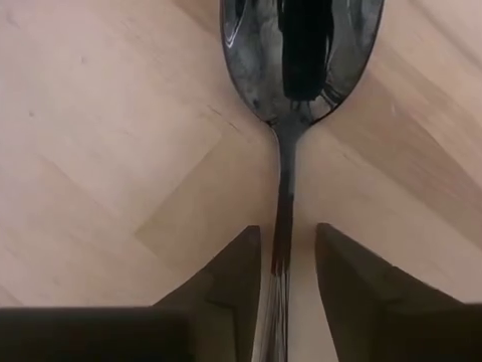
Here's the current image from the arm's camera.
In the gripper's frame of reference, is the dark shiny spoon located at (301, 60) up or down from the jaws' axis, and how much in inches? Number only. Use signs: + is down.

-2.2

